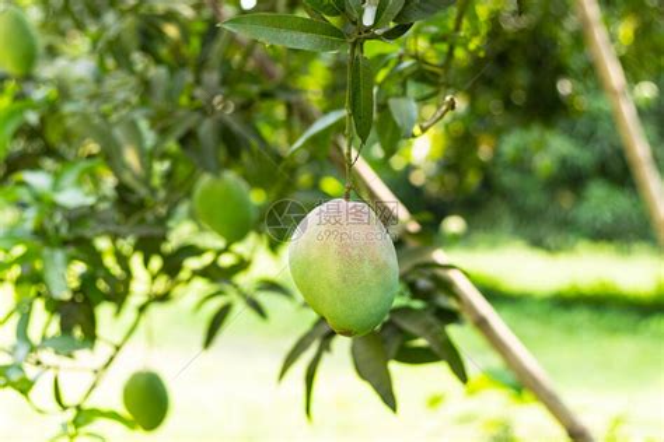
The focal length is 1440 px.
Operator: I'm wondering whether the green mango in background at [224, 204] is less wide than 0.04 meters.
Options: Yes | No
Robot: No
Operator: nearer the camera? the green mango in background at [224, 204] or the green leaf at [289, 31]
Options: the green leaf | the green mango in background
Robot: the green leaf
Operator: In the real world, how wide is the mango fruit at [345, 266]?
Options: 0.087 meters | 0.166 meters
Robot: 0.087 meters
